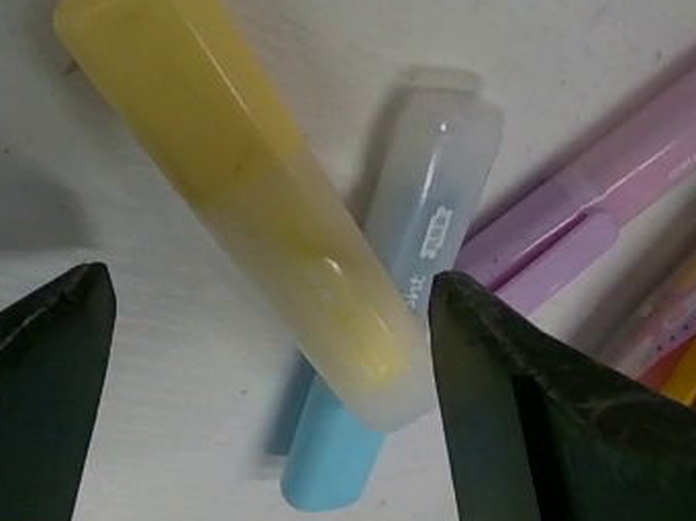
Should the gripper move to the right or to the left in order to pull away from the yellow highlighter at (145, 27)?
Right.
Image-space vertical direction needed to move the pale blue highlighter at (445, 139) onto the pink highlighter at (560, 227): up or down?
Down.
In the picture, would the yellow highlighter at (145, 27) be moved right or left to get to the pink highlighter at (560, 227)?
Right.
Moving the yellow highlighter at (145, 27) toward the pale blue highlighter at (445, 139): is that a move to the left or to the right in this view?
Right.
